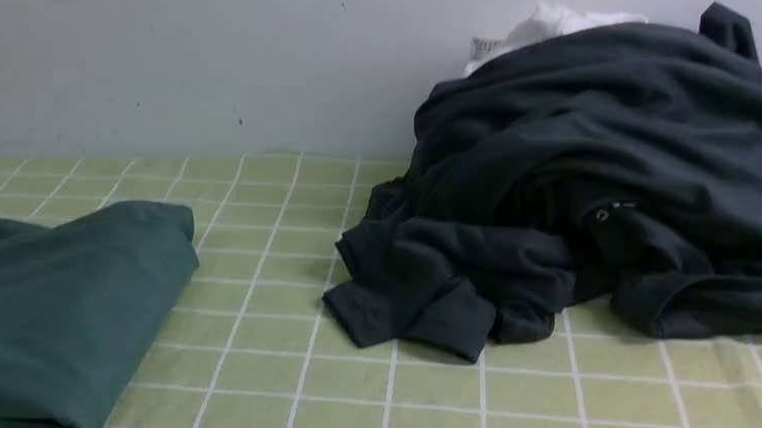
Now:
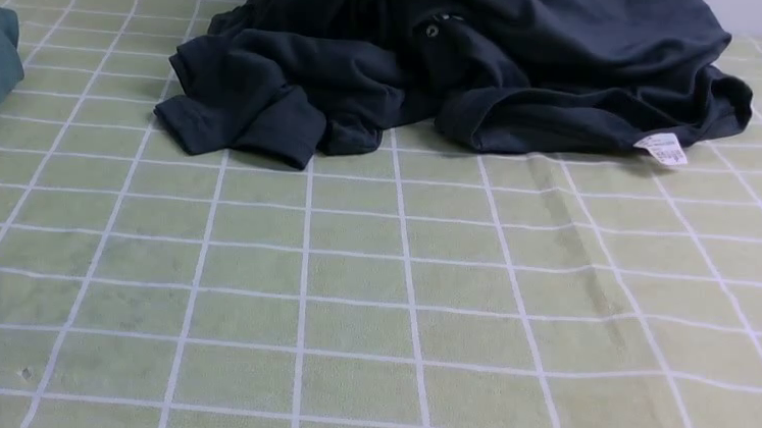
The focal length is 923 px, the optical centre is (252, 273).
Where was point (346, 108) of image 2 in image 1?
[515, 294]
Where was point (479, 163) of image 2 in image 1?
[662, 351]
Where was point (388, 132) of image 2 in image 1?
[561, 315]
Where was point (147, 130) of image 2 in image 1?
[316, 320]
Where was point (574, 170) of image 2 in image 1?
out of view
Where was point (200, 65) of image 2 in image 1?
[365, 252]
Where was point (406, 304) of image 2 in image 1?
out of view
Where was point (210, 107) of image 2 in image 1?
[377, 295]
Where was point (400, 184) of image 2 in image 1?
[578, 380]
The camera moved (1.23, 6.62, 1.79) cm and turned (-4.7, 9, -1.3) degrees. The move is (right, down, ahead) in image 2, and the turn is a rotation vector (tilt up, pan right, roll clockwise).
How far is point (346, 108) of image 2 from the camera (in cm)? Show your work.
In image 1: (515, 294)
Lens distortion: small
Corrected for the turn = (515, 294) rotated by (4.7, -9, 1.3) degrees = (364, 223)
Disparity in y = 223 - 108 = 115 px
Pixels from centre = 223 - 273 = -50 px
Depth = (focal length * move down - pixels from centre * move ahead) / disparity = (923 * 6.62 - (-50) * 1.79) / 115 = (6110.26 - (-89.5)) / 115 = 6199.76 / 115 = 53.9 cm
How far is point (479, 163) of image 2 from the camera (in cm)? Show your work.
In image 1: (662, 351)
Lens distortion: small
Corrected for the turn = (662, 351) rotated by (4.7, -9, 1.3) degrees = (496, 280)
Disparity in y = 280 - 163 = 117 px
Pixels from centre = 280 - 273 = 7 px
Depth = (focal length * move down - pixels from centre * move ahead) / disparity = (923 * 6.62 - 7 * 1.79) / 117 = (6110.26 - 12.53) / 117 = 6097.73 / 117 = 52.1 cm
